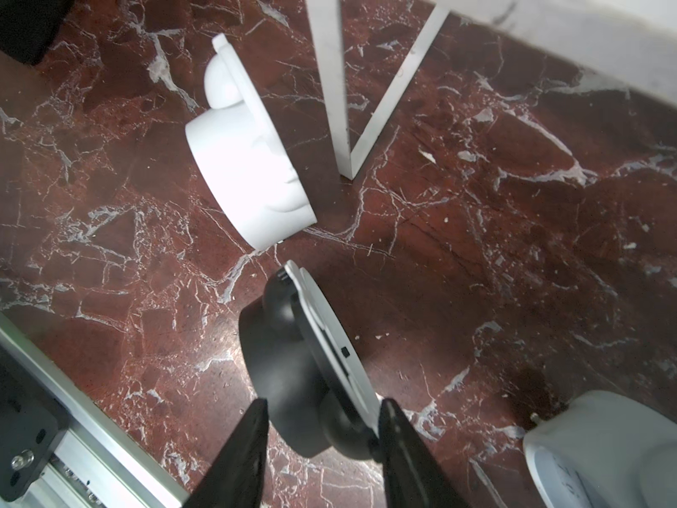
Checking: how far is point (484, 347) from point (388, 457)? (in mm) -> 146
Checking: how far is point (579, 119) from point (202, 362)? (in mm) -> 326
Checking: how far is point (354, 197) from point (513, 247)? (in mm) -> 117
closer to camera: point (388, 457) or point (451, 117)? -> point (388, 457)
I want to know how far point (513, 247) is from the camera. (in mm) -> 209
